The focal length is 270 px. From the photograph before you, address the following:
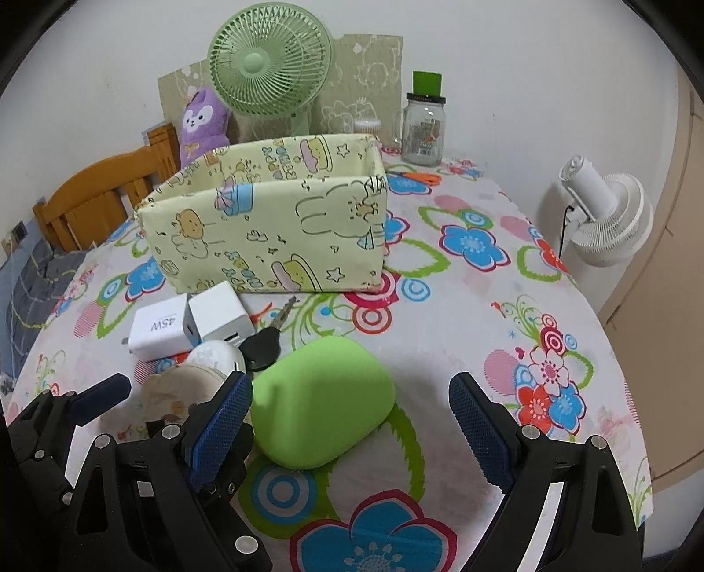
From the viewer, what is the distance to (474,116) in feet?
1.566

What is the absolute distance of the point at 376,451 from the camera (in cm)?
13.6

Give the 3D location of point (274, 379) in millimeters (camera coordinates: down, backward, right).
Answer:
(49, -162, -48)

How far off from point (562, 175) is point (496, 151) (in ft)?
0.600

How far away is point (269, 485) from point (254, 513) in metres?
0.021

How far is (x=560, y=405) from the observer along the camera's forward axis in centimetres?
14.0

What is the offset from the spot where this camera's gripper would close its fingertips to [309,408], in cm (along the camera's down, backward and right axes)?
(2.6, -1.9, -2.5)

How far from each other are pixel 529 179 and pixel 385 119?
0.424 m

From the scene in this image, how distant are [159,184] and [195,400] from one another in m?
0.772

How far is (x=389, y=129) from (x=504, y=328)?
532 millimetres

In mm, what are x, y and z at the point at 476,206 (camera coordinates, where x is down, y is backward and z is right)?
(-135, -337, 179)

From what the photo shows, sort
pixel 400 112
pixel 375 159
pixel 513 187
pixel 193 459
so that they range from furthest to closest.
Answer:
pixel 513 187, pixel 400 112, pixel 375 159, pixel 193 459

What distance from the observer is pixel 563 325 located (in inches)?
7.42

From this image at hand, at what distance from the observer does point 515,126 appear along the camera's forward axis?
0.472 metres

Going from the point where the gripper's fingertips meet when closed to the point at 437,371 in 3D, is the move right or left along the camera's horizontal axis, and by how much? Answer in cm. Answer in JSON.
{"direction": "right", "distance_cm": 5.7}

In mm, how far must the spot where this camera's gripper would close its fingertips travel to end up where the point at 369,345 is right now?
60

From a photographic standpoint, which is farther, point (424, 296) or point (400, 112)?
point (400, 112)

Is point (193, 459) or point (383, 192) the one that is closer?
point (193, 459)

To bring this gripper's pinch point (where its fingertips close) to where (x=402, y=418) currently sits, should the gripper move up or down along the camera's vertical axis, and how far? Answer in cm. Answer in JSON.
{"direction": "down", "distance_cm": 3.3}

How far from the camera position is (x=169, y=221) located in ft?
0.519

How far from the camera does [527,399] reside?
14.8 cm

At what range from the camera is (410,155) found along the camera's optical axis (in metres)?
0.442

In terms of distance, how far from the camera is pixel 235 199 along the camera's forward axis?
0.503ft

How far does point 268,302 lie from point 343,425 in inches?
4.76

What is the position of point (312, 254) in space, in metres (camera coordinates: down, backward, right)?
(-0.033, -0.187, -0.026)

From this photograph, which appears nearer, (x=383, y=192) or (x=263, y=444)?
(x=263, y=444)

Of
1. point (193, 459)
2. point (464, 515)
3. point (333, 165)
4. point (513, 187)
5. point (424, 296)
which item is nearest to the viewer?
point (193, 459)
